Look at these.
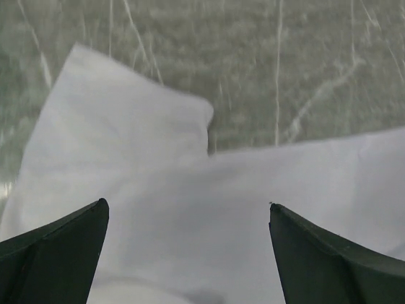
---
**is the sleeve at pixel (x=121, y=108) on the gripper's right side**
No.

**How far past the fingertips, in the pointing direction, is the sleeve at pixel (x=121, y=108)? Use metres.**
0.156 metres.

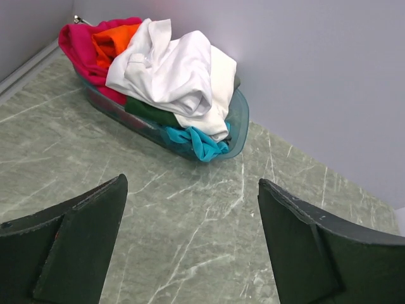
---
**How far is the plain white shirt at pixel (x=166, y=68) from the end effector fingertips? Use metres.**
0.354 metres.

